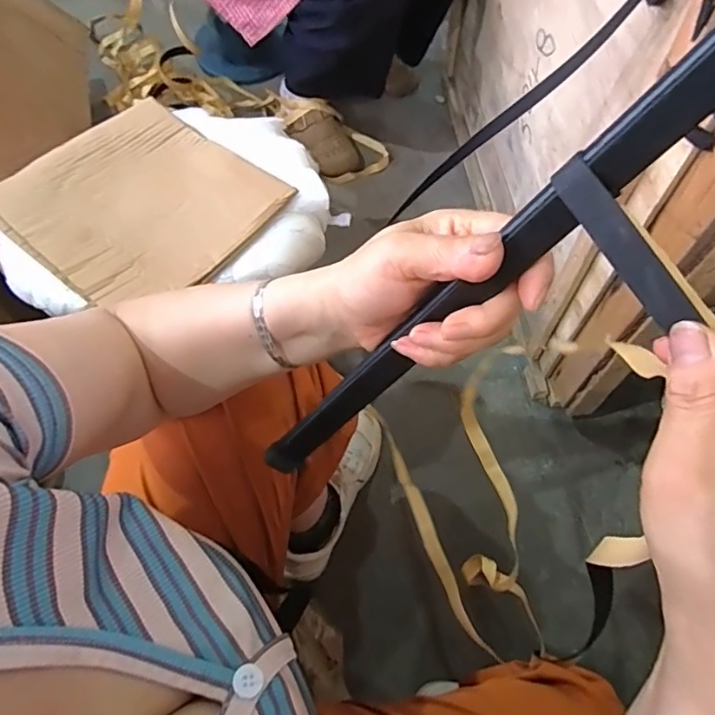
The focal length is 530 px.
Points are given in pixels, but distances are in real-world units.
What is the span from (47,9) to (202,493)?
1056 mm

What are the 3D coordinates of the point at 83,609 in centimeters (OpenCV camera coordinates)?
(-11.8, 10.9, 23.7)

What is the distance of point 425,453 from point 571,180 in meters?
0.64

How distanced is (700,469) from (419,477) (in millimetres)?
636

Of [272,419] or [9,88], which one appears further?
[9,88]

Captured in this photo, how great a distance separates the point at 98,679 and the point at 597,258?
594 millimetres

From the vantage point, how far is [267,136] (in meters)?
0.71

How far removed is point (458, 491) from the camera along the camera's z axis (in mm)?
775

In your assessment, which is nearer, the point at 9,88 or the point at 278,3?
the point at 278,3

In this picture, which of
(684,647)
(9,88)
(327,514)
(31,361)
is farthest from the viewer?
(9,88)

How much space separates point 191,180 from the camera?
66.3 cm

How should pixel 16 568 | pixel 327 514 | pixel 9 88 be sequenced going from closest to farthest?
1. pixel 16 568
2. pixel 327 514
3. pixel 9 88

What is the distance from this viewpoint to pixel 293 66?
919 mm

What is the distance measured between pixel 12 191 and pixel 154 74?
26.48 inches

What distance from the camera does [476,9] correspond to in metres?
0.96

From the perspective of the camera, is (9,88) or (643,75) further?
(9,88)

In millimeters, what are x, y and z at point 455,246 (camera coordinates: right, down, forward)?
(43, -48, 231)

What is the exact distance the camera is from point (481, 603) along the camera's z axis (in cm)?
70.5

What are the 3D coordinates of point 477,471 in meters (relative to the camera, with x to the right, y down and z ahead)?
(0.179, 0.168, 0.781)

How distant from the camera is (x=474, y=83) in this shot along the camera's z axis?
3.276 ft

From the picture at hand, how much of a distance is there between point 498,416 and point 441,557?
327mm

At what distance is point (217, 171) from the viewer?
666 mm

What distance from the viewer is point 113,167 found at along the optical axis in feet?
2.21
